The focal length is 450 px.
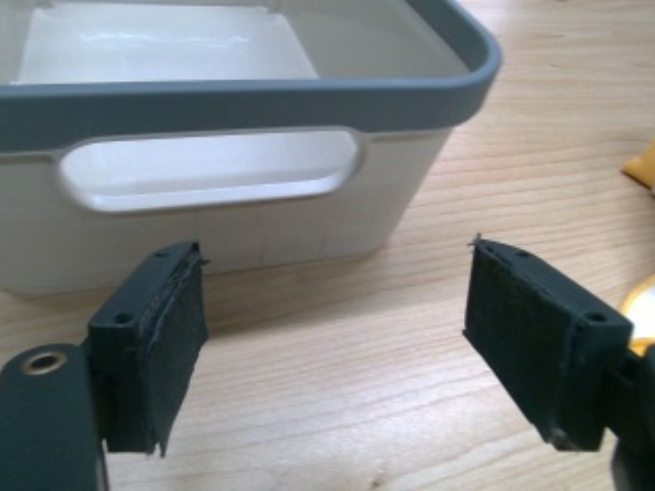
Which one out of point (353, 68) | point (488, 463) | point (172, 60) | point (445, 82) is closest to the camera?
point (445, 82)

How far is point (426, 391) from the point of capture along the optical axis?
0.166 m

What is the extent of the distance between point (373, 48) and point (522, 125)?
0.136m

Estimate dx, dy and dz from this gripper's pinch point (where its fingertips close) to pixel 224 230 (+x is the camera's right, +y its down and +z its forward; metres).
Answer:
(-0.036, -0.013, 0.038)

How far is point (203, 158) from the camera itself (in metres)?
0.226

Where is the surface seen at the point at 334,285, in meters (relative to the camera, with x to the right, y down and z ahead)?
(0.003, 0.017, 0.189)

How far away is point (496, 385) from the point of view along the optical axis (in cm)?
17.4

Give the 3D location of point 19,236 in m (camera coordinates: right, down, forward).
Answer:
(-0.093, -0.003, 0.126)

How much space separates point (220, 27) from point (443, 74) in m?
0.207

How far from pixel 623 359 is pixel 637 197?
247 millimetres

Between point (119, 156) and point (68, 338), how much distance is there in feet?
0.334

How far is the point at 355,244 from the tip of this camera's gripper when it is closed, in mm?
78

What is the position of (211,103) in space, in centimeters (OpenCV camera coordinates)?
(-2.8, -3.5, 10.7)

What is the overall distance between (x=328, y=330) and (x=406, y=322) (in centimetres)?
3.3

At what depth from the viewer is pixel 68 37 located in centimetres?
27.3

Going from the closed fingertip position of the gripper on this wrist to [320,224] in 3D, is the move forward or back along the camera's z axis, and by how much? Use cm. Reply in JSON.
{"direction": "forward", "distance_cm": 5.3}

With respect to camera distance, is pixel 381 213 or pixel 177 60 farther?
pixel 177 60

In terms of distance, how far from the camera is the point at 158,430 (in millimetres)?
71

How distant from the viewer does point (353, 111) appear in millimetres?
123

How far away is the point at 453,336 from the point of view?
0.604ft

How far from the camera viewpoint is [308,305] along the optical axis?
18.0cm

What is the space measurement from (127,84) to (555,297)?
99mm

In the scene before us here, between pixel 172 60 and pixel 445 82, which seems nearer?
pixel 445 82

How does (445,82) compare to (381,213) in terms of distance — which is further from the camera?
(381,213)

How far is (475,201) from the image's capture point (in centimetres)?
24.3

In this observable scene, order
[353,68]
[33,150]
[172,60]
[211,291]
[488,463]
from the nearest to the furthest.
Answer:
[33,150]
[488,463]
[211,291]
[353,68]
[172,60]

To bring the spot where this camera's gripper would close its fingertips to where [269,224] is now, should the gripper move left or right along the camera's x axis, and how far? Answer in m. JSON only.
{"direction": "left", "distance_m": 0.021}
